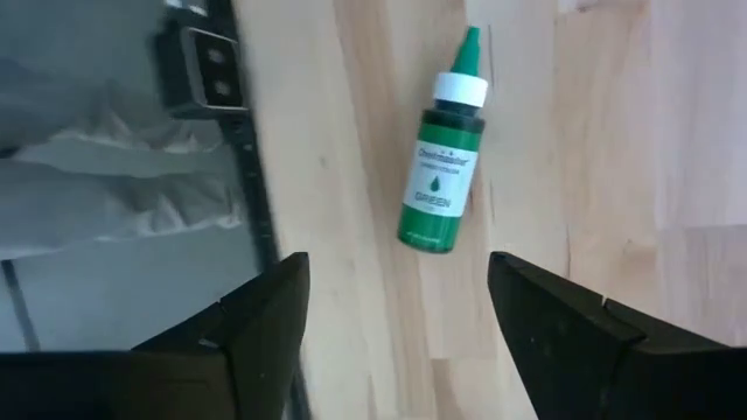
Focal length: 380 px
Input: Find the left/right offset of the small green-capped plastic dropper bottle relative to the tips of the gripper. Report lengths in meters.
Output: 0.027 meters right
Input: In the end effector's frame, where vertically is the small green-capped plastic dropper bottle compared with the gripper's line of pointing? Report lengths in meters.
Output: 0.006 meters up
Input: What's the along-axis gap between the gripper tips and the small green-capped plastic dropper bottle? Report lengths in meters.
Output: 0.096 meters
